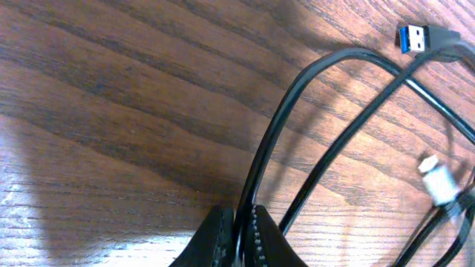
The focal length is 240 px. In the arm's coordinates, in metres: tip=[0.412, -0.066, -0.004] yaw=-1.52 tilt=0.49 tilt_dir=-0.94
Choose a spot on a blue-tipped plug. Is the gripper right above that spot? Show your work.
Blue-tipped plug: pixel (414, 37)
Going straight down, the gripper lands at: (236, 219)
Error right in the image: about 0.092 m
Error up in the image: about 0.076 m
Image right, in the arm's axes = (cos(yaw), sin(yaw)) = (cos(-1.52), sin(-1.52)) = (0.051, -0.999)
Image up, in the arm's axes = (-sin(yaw), cos(yaw)) = (0.999, 0.051)
Move = error right * image right + error up * image up = 0.092 * (0.051, -0.999) + 0.076 * (0.999, 0.051) = (0.081, -0.088) m
Goal = tip + move = (0.412, -0.066) + (0.081, -0.088) = (0.493, -0.154) m
Length of the move = sqrt(0.081^2 + (-0.088)^2) = 0.120 m
Lined up (within 0.02 m)? 0.120 >= 0.02, so no
